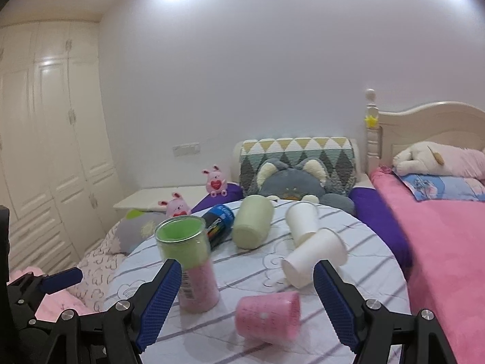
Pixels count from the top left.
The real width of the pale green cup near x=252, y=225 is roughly 7 cm.
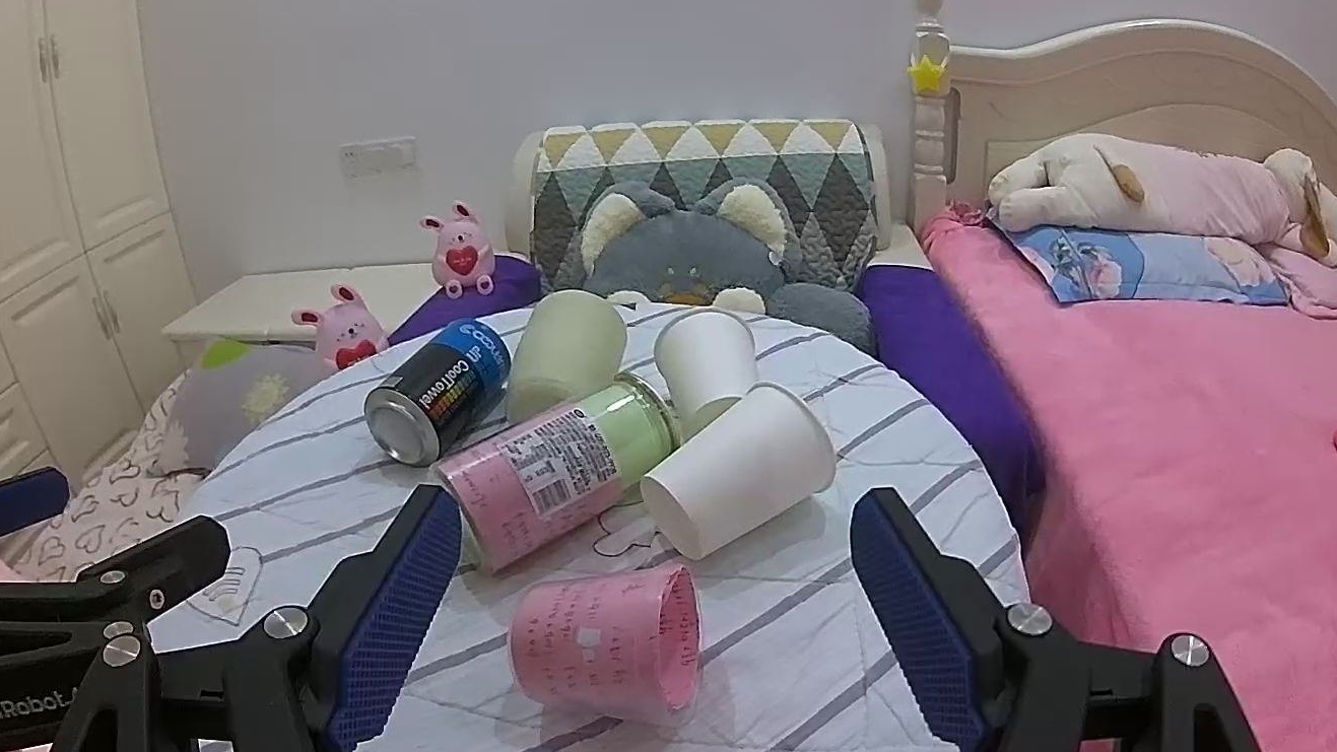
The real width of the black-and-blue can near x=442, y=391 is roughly 6 cm.
